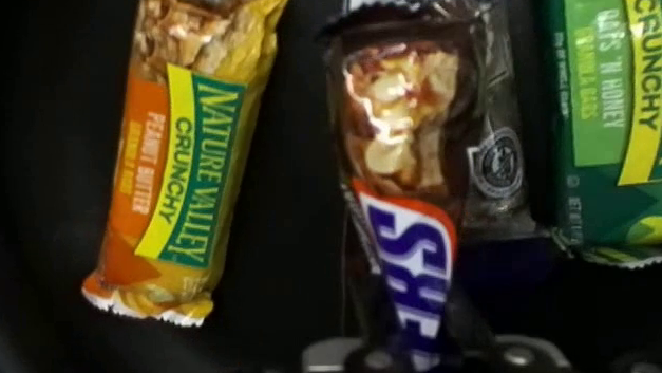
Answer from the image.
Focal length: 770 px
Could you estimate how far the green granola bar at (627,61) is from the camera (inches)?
8.5 inches.
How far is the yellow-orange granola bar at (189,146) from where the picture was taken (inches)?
9.3 inches.
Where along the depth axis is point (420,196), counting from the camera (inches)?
5.8 inches.
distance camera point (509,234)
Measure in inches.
9.6 inches.
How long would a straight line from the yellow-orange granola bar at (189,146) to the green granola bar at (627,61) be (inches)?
5.0 inches.
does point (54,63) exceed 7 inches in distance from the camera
Yes.
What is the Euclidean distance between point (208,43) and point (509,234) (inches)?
4.3 inches.
